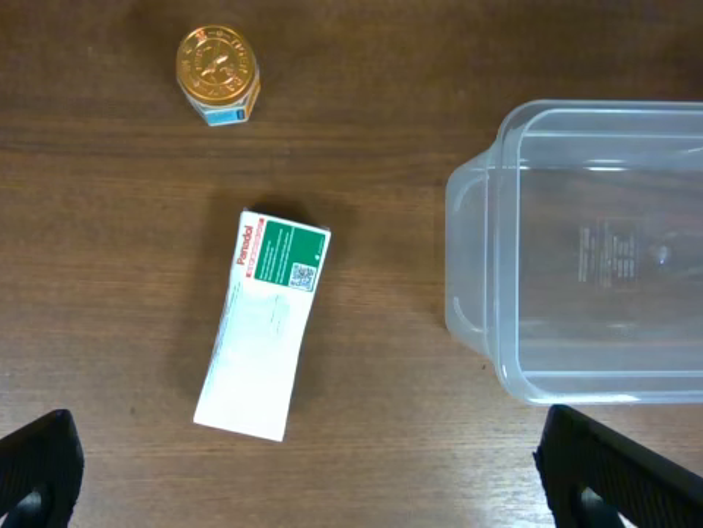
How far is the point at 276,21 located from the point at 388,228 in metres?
0.146

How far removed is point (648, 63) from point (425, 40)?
15.2 cm

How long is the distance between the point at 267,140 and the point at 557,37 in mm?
201

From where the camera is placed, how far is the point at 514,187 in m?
0.213

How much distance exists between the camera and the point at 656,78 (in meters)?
0.330

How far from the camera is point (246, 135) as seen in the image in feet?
0.944

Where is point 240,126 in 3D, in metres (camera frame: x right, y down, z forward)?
(-0.068, -0.084, 0.287)

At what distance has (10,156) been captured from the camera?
26.6 centimetres

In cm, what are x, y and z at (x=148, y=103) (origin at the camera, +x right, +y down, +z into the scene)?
(-12.3, -9.7, 27.8)

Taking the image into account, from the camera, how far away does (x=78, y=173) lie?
272mm

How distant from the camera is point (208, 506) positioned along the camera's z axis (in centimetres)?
28.4

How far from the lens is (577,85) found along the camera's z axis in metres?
0.321

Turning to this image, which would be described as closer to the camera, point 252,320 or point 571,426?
point 571,426

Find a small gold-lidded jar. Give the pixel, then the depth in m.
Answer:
(216,74), 0.235 m

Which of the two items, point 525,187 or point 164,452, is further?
point 525,187

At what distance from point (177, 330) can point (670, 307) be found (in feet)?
1.054

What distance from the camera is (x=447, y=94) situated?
30.8 cm

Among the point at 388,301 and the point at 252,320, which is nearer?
the point at 252,320
